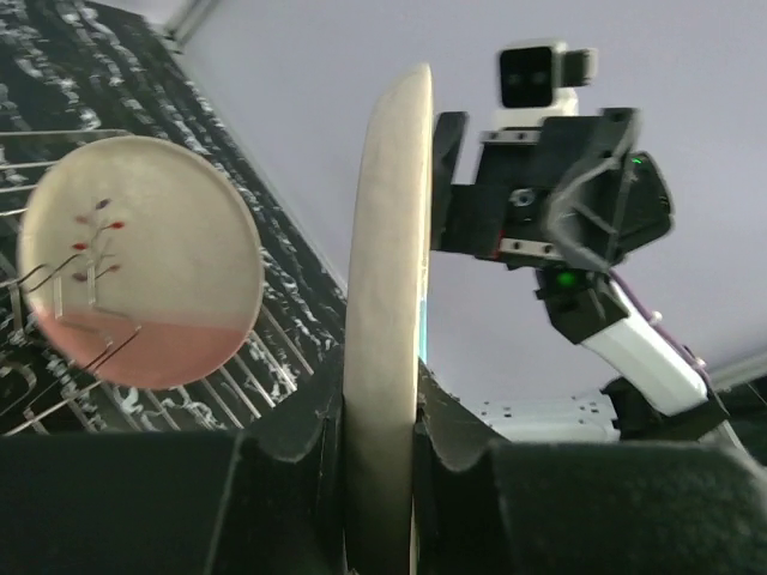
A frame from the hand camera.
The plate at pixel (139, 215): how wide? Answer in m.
0.202 metres wide.
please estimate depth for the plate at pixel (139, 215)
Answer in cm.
Approximately 38.2 centimetres.
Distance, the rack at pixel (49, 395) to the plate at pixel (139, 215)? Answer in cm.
Around 17.0 centimetres, point to point.
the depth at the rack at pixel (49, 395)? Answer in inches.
I'd estimate 15.3 inches.
